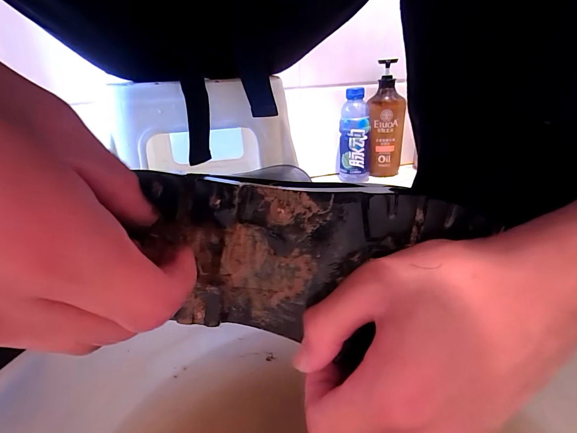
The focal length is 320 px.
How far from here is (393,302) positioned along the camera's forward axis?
0.404 ft

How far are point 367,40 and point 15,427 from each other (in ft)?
2.603

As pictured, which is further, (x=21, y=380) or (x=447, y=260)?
(x=21, y=380)

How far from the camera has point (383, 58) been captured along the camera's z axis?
68.3cm

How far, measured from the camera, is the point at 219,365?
256 mm

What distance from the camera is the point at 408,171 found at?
809 mm

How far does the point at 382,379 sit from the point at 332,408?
31 millimetres

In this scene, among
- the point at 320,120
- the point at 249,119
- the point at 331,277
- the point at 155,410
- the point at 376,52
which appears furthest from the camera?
the point at 320,120

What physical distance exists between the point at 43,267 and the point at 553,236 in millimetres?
166

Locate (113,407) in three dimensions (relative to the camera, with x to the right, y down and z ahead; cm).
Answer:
(-11.7, 12.8, 21.1)

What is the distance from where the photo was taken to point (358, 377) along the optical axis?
12.3cm

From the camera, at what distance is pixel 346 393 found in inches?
4.93

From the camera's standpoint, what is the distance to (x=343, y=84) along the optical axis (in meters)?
0.745

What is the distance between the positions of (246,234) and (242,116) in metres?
0.267

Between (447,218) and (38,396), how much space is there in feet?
0.791

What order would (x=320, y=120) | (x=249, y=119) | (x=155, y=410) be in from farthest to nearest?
(x=320, y=120) → (x=249, y=119) → (x=155, y=410)

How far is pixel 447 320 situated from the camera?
0.117 metres

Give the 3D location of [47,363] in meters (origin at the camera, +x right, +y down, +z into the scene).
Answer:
(-0.139, 0.084, 0.182)

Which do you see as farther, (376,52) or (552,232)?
(376,52)

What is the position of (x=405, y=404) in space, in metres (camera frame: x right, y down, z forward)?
(0.040, 0.064, 0.107)

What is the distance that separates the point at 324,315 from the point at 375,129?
0.656 m

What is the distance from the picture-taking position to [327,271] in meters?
0.158

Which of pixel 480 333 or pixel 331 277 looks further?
pixel 331 277
